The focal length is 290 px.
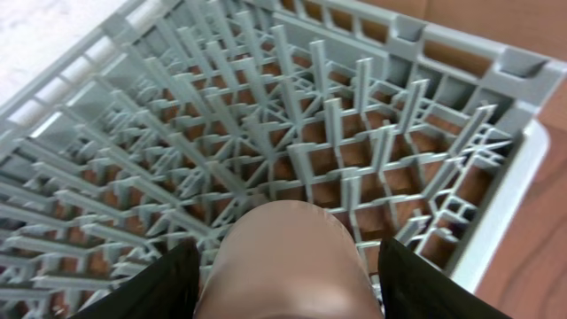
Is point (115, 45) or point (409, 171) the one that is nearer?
point (409, 171)

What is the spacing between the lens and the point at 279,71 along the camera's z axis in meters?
0.392

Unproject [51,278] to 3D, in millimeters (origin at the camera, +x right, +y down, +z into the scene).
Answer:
(-192, 101, 238)

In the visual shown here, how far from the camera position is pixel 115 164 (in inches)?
14.49

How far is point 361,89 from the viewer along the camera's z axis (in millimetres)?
301

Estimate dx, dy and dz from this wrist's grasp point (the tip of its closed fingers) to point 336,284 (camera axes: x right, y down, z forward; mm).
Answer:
(14, -3, -22)

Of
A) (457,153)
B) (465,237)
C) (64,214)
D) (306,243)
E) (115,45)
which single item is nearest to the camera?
(306,243)

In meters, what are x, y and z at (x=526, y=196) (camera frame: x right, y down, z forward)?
(0.238, 0.037, 0.276)

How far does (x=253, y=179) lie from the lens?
1.055 feet

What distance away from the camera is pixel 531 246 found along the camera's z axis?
25.7cm

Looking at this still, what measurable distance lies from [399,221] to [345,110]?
0.456 feet

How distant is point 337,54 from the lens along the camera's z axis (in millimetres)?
354

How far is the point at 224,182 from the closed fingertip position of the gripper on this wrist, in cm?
22.6

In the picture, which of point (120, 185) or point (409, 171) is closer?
point (409, 171)

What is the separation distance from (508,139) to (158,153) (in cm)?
39.2

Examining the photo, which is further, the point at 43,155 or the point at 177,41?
the point at 177,41

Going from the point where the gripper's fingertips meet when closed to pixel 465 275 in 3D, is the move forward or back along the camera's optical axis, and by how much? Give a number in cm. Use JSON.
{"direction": "forward", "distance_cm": 13.9}

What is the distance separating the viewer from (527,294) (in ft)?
0.795

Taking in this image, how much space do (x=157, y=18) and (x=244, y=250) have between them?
40.9cm

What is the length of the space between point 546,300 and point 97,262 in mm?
434

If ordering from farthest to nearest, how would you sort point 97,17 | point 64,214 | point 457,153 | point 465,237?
1. point 97,17
2. point 64,214
3. point 457,153
4. point 465,237

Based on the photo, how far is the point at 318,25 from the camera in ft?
1.130

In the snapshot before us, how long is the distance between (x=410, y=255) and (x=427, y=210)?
23.0 centimetres

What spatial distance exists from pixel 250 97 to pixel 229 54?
0.290ft

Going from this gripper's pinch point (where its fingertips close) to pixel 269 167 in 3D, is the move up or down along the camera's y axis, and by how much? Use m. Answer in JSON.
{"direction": "up", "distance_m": 0.024}

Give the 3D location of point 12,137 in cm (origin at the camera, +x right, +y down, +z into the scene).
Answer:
(-32.8, -2.5, 34.9)

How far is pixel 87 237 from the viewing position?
33.3 centimetres
